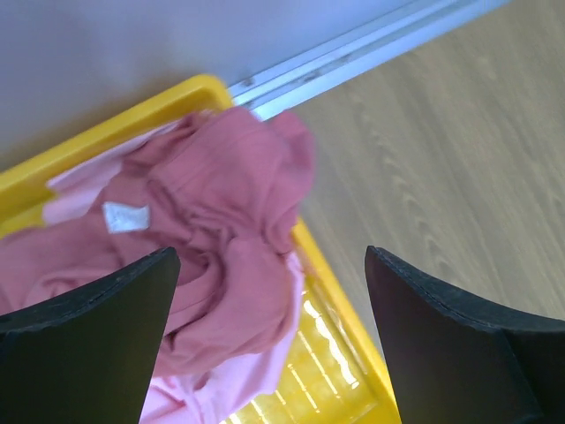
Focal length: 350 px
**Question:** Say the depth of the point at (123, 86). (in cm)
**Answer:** approximately 23.8 cm

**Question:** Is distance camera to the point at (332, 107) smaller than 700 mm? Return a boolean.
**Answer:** true

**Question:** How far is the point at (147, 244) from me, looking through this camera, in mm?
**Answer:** approximately 262 mm

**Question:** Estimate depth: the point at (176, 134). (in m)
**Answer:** approximately 0.294 m

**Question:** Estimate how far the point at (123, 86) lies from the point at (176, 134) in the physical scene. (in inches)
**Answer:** approximately 2.5 in

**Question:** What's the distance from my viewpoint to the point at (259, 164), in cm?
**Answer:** approximately 26.5 cm

